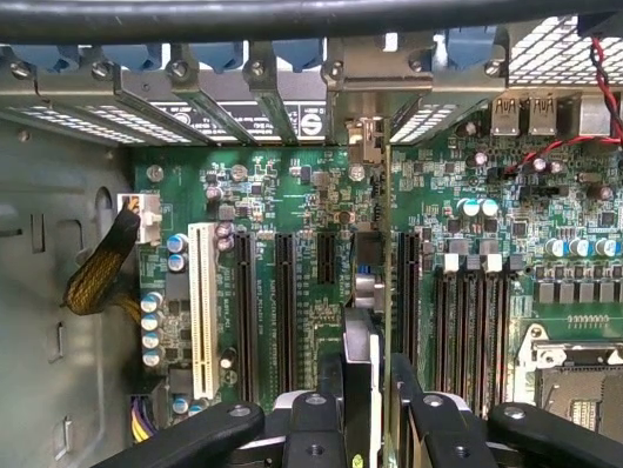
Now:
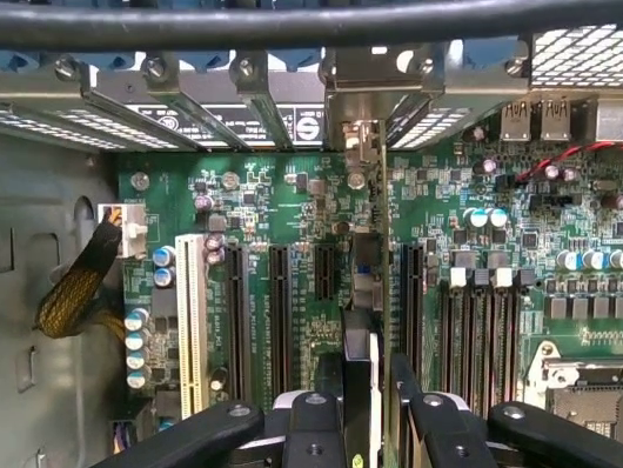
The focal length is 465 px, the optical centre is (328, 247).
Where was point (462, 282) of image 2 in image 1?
[455, 268]
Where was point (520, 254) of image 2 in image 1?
[510, 242]
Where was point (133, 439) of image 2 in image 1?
[149, 412]
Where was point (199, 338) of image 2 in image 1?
[210, 319]
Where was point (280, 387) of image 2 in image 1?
[285, 367]
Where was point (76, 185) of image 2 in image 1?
[97, 176]
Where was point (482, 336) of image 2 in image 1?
[475, 319]
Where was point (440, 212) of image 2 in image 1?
[435, 202]
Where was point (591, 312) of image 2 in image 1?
[577, 296]
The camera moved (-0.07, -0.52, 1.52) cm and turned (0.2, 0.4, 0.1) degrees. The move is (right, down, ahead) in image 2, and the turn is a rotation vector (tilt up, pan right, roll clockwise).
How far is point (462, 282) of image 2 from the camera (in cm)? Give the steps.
Match in image 1: (455, 268)
Lens distortion: small
With the camera's turn undone = (455, 268) rotated by (-0.2, -0.4, -0.1) degrees = (452, 269)
Shift in y = 269 - 282 = -13 px
Pixels from centre = 269 - 247 = 22 px
Depth = (focal length * move down - pixels from centre * move ahead) / shift = (465 * (-0.52) - 22 * 1.52) / (-13) = (-241.8 - 33.44) / (-13) = -275.24 / (-13) = 21.2 cm
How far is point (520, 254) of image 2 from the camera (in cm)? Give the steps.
Match in image 1: (510, 242)
Lens distortion: small
With the camera's turn undone = (510, 242) rotated by (-0.2, -0.4, -0.1) degrees = (506, 243)
Shift in x = 506 - 520 = -14 px
Pixels from centre = 506 - 328 = 178 px
Depth = (focal length * move right - pixels from centre * move ahead) / shift = (465 * (-0.07) - 178 * 1.52) / (-14) = (-32.55 - 270.56) / (-14) = -303.11 / (-14) = 21.7 cm
